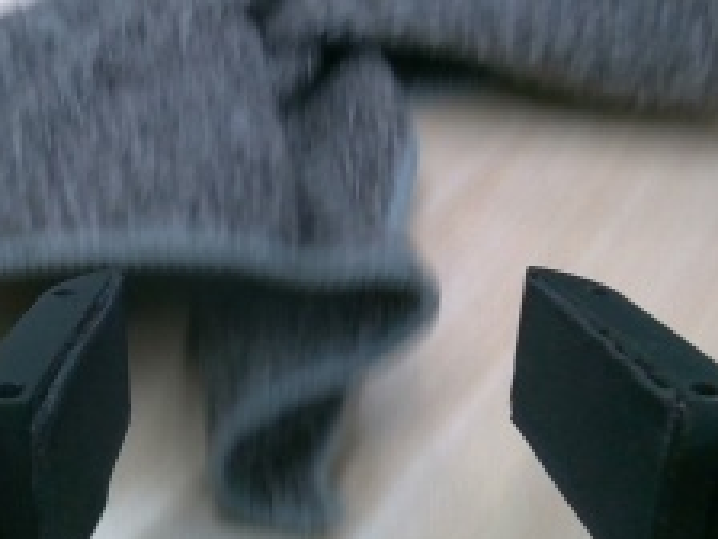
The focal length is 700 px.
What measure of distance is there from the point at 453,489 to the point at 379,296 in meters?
0.04

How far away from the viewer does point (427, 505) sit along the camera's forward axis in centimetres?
14.1

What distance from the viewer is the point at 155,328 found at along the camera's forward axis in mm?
155

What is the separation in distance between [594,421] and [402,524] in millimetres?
65

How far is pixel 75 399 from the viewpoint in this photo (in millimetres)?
74

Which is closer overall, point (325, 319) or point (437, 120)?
point (325, 319)

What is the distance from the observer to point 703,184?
0.23 meters

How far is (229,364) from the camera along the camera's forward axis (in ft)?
0.46

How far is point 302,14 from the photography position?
218 millimetres

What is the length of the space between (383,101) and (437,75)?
0.145ft

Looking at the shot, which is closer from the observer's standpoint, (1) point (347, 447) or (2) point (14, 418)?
(2) point (14, 418)

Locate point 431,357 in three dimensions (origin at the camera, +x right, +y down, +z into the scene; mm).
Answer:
(16, 20, 165)

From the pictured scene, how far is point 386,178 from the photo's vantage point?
0.19 m

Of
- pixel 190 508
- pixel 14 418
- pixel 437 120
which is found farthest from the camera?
pixel 437 120

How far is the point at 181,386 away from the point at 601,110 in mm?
173

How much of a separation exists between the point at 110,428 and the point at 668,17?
22.2cm

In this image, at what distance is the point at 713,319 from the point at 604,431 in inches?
4.88

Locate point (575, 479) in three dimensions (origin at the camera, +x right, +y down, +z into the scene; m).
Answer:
(0.026, 0.025, 0.088)

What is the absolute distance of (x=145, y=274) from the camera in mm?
164

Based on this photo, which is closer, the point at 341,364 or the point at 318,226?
the point at 341,364

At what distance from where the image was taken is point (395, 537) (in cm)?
13.5

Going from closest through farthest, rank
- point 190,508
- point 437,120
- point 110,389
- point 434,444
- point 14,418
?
point 14,418, point 110,389, point 190,508, point 434,444, point 437,120

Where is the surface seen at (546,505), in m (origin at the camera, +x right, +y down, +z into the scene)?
(0.037, 0.047, 0.146)
